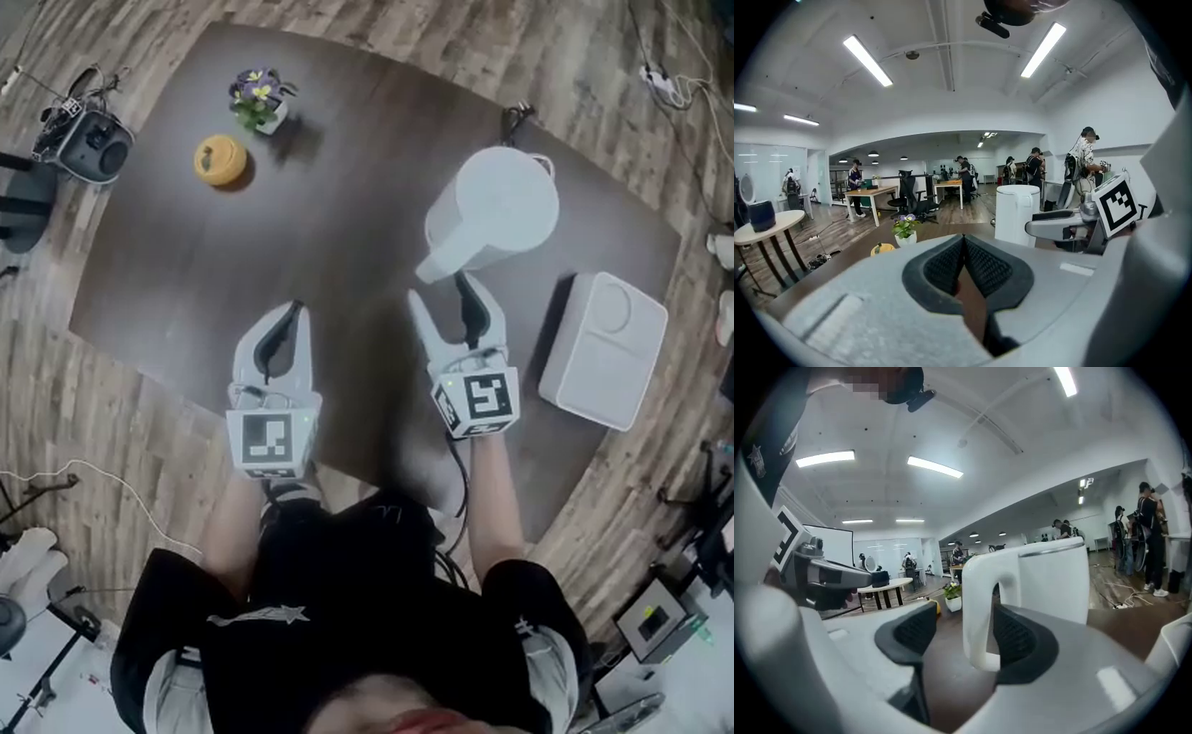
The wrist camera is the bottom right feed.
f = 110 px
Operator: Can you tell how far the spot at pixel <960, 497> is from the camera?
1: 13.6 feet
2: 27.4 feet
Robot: 1
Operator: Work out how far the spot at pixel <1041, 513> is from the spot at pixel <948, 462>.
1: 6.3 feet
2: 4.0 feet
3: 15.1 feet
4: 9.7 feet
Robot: 3
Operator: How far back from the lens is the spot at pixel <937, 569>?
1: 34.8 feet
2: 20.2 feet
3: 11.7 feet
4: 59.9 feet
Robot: 2
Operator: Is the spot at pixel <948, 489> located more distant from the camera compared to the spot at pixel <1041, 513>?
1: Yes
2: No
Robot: 2
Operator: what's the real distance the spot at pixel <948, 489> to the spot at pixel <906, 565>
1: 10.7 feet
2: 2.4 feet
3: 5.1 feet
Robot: 1
